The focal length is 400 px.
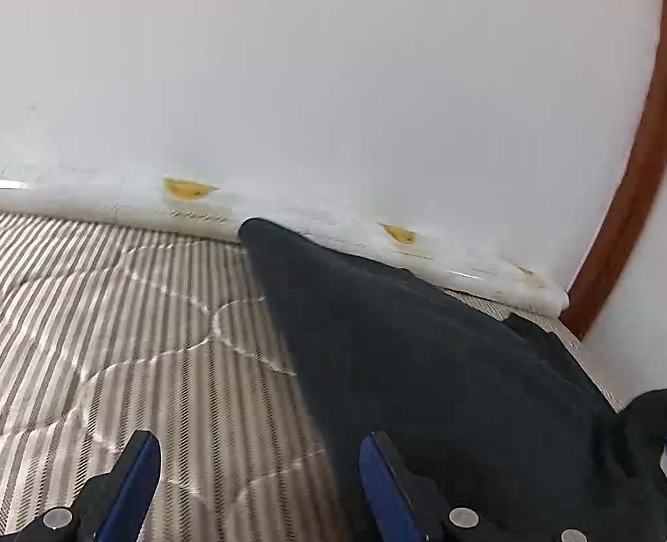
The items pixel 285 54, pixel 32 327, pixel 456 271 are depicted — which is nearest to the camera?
pixel 32 327

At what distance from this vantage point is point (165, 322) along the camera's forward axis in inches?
9.26

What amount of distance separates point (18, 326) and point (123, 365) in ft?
0.257

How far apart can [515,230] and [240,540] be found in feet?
1.882

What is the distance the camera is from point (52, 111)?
31.2cm

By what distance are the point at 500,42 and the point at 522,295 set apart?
0.345 meters

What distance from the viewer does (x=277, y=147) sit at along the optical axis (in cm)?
41.7

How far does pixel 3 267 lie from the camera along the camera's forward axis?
22.6 cm

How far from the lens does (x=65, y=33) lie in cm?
28.1

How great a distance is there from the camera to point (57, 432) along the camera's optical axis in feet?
0.453

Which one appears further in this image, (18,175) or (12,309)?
(18,175)

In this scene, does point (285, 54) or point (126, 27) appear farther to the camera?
point (285, 54)

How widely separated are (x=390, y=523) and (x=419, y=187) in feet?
1.484

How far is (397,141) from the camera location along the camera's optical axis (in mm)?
456

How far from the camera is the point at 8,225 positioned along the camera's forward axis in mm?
271

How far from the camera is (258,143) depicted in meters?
0.408

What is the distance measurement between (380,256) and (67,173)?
0.327 meters

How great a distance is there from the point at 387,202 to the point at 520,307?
0.251 m

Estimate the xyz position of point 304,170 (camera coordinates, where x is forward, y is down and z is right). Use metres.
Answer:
(0.439, -0.111, -0.029)

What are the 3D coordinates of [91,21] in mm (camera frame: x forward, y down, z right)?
(286, -256, -213)

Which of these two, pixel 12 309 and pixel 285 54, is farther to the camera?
pixel 285 54

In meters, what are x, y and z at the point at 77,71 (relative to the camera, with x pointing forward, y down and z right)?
(0.305, -0.211, -0.235)

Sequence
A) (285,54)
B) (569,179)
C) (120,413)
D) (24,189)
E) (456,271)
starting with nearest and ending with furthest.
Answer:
(120,413) < (24,189) < (285,54) < (456,271) < (569,179)
